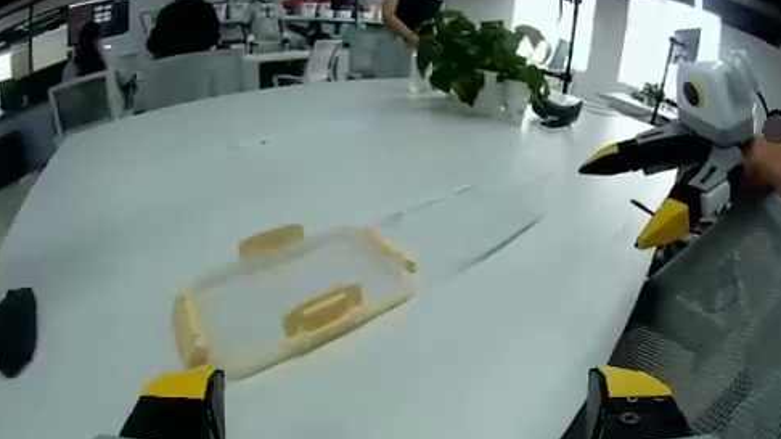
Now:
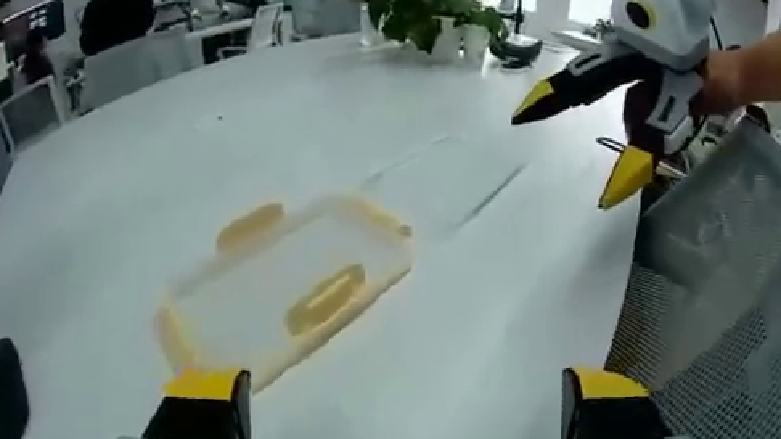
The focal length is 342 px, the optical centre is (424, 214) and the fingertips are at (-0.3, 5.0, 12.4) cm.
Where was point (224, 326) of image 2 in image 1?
[230, 319]
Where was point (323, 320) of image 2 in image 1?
[319, 327]
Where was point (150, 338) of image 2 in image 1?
[163, 318]
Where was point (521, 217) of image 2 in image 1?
[527, 266]
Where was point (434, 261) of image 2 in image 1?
[433, 294]
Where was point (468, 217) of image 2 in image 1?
[477, 260]
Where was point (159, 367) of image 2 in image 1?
[165, 342]
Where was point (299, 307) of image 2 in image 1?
[296, 314]
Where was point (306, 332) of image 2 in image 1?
[300, 335]
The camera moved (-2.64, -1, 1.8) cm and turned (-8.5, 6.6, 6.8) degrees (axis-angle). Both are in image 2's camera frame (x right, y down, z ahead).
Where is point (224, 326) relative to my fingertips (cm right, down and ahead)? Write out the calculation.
Same point in image 1: (230, 319)
Lens distortion: too large to triangulate
Depth by eye ≈ 19.2 cm
Right of the camera ≈ -13.4 cm
Down from the camera ≈ 7.6 cm
From the fingertips = (right, down, depth) − fingertips = (-13.4, 7.6, 19.2) − (-0.3, 5.0, 12.4) = (-13.1, 2.6, 6.8) cm
If I closed now, would that point be between the fingertips? no
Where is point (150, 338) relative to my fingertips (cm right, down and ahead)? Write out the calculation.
Same point in image 1: (163, 318)
Lens distortion: too large to triangulate
Depth by eye ≈ 17.0 cm
Right of the camera ≈ -19.3 cm
Down from the camera ≈ 8.8 cm
From the fingertips = (right, down, depth) − fingertips = (-19.3, 8.8, 17.0) − (-0.3, 5.0, 12.4) = (-19.0, 3.8, 4.6) cm
If I closed now, would that point be between the fingertips? no
